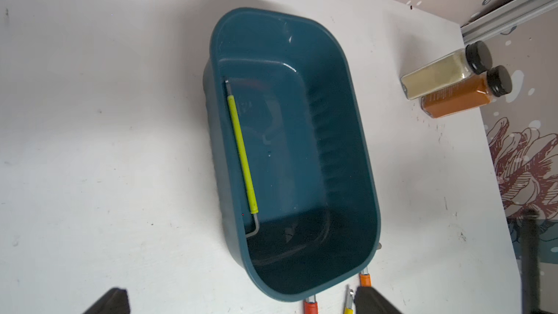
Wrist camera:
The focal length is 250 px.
In the gripper frame, the vertical correction needed to align with the teal storage box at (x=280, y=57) is 5.2 cm up.
Distance from the claw tips to the lime-green hex key is estimated at 16.6 cm.
The side of the gripper that the teal storage box is on is the right.
